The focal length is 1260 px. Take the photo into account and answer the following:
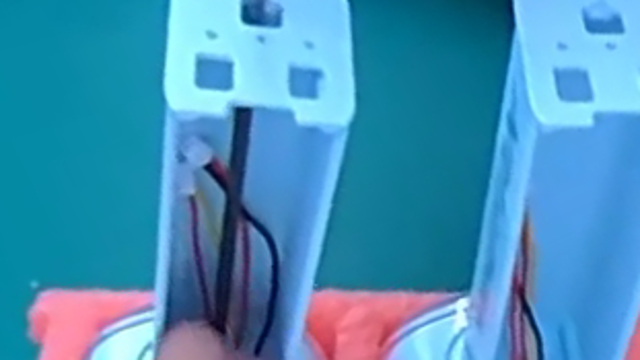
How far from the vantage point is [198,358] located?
8.01 inches

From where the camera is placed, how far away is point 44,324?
293 mm

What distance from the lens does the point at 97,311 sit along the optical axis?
0.291 m

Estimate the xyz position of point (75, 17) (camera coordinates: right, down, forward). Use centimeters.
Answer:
(-8.1, -5.4, 43.2)

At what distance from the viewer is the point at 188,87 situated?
171 mm

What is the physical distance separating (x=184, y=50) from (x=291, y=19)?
0.69 inches

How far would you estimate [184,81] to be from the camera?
17.2 centimetres

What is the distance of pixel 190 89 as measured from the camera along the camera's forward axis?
171 millimetres

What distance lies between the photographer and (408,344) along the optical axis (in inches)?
10.78

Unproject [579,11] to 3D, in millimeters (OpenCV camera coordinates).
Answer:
(38, -25, 185)

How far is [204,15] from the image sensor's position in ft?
0.595

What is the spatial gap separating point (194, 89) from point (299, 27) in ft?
0.068

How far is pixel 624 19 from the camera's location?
18.4 centimetres

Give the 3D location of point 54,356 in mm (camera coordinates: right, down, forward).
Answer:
(-58, 39, 283)
